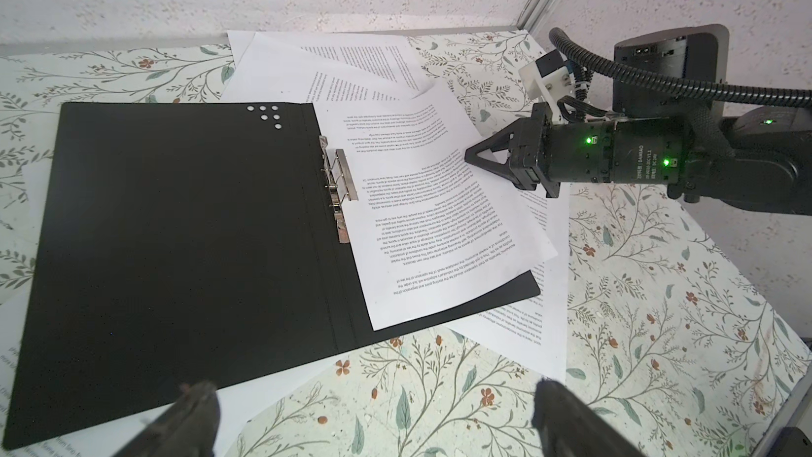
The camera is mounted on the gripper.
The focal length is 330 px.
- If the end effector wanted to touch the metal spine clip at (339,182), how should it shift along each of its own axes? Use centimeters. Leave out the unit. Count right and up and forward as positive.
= -4.8, -6.3, 31.4
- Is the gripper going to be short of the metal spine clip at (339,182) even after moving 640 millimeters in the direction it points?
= no
